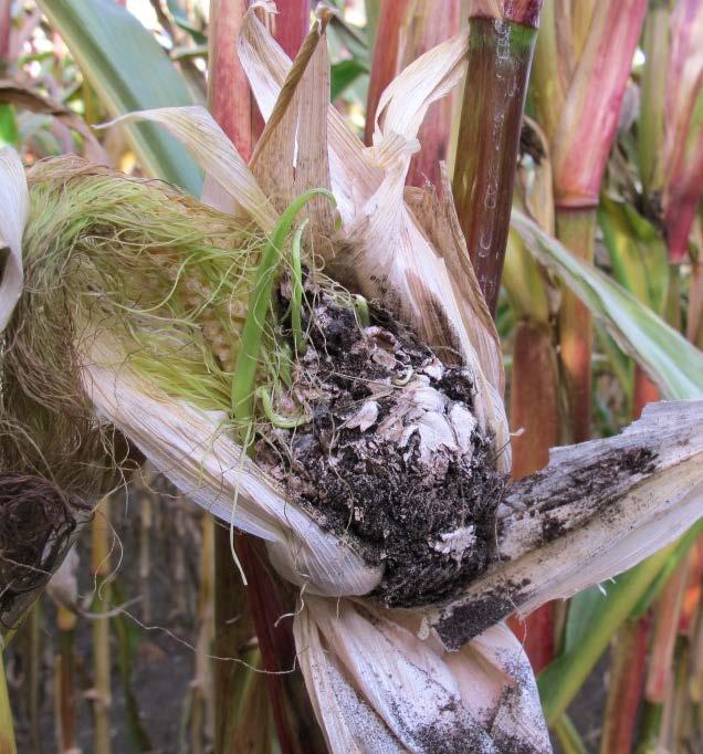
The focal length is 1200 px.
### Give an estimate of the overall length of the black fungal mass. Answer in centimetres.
Around 10.8 cm, longest side.

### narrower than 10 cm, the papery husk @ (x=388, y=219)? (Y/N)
Y

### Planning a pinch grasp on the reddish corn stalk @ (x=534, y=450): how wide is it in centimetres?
I'd say 2.1 cm.

